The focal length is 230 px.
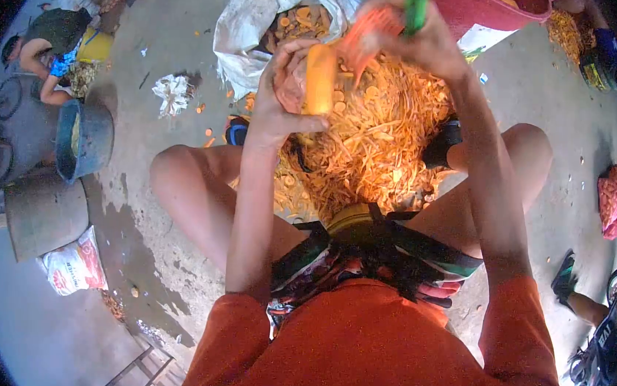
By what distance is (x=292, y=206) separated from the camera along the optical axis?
2.722ft

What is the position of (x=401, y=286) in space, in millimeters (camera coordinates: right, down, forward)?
(165, 163, 353)

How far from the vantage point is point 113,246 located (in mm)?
1125

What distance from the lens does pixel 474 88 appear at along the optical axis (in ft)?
0.635

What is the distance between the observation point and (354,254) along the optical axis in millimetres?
424

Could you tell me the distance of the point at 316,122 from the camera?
210mm

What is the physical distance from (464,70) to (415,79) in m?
0.488

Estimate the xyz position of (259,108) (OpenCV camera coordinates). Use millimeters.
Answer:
(-61, -105, 264)

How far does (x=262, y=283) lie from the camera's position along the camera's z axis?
315mm

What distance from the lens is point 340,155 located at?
66.7cm

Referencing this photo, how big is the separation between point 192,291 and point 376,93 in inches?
48.21

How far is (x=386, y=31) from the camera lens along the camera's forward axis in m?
0.195

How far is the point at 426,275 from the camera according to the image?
1.142ft

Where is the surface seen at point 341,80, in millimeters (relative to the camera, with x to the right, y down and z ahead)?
(81, -284, 519)
